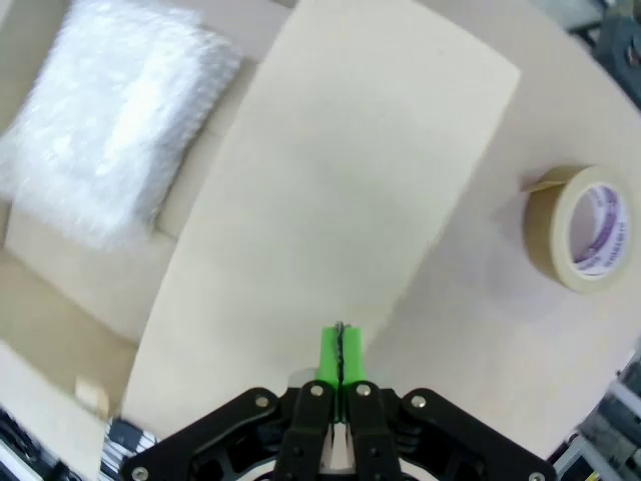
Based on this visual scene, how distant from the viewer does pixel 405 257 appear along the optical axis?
0.184 metres

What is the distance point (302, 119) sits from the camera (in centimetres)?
17.3

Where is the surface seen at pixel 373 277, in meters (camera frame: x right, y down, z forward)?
(0.028, 0.015, 0.187)

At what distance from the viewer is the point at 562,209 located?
23.0cm

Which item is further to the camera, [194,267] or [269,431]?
[194,267]

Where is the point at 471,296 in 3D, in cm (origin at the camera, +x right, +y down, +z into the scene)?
(13.4, 4.2, 29.7)

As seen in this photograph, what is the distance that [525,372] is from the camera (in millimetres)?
311

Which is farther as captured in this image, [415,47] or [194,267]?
[194,267]

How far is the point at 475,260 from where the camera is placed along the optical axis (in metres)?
0.290

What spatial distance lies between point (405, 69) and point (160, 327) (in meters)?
0.203

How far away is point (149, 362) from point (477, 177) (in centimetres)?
28.6

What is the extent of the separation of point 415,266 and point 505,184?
0.156 m

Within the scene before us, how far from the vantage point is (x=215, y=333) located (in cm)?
20.0

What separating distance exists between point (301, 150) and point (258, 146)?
0.023 metres

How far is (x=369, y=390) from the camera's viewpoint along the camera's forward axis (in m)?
0.100

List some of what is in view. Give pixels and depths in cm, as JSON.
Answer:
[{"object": "tape roll", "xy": [583, 228], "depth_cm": 28.0}]

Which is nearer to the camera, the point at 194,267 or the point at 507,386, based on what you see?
the point at 194,267

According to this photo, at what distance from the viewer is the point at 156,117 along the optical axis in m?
0.210
